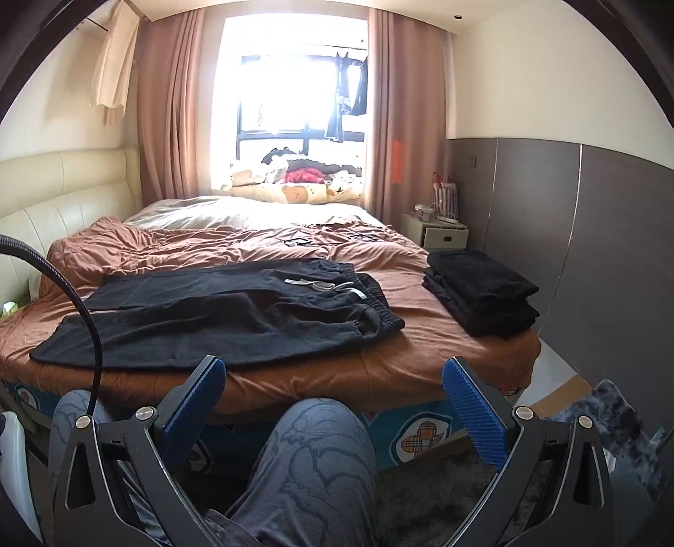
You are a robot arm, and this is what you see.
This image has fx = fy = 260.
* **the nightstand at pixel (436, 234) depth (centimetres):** 172
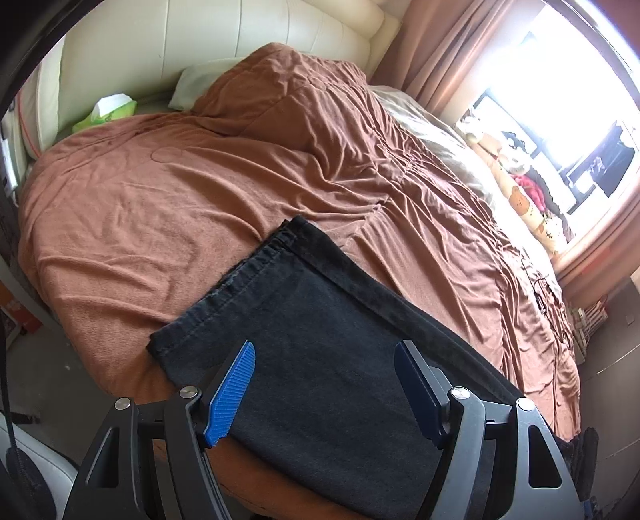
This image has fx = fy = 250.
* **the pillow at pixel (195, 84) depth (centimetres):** 35
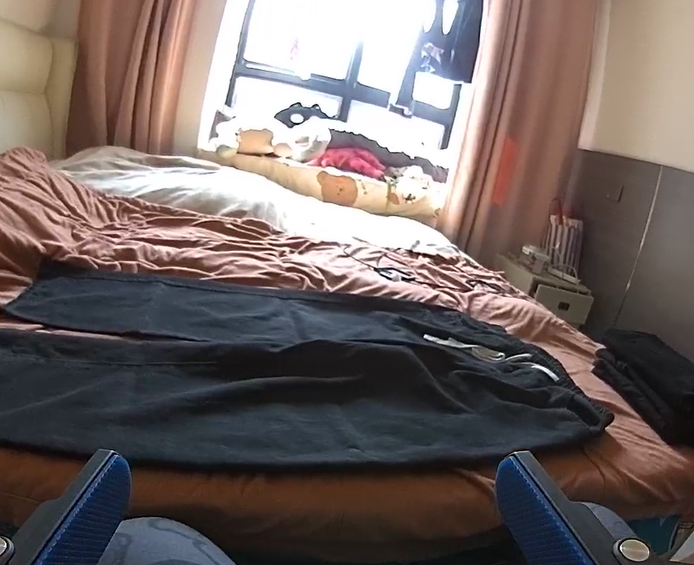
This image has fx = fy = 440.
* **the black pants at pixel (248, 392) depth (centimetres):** 49
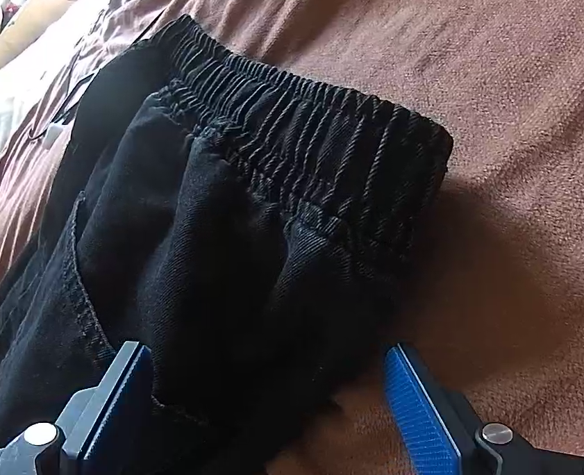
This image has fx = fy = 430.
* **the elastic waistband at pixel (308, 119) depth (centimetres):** 16
